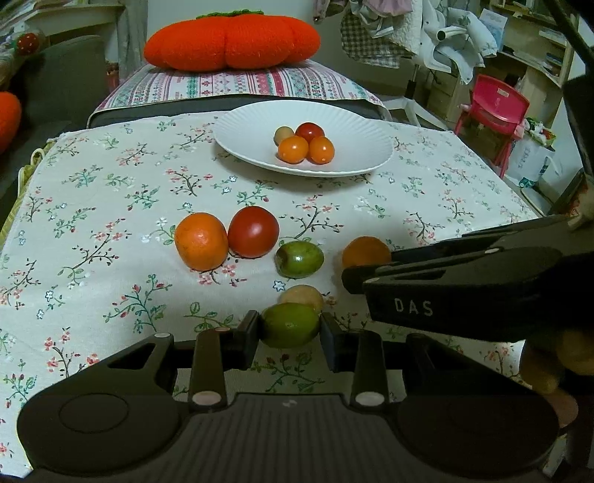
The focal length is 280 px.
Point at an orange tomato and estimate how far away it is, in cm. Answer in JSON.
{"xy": [293, 148], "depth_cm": 29.6}
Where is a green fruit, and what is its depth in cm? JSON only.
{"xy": [296, 259], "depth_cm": 19.6}
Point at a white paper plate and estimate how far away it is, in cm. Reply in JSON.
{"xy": [246, 129], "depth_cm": 32.1}
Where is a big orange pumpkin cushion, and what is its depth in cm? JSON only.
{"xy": [248, 41], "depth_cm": 35.7}
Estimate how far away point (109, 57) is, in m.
1.16
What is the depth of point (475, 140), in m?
1.34
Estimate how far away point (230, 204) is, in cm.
25.9
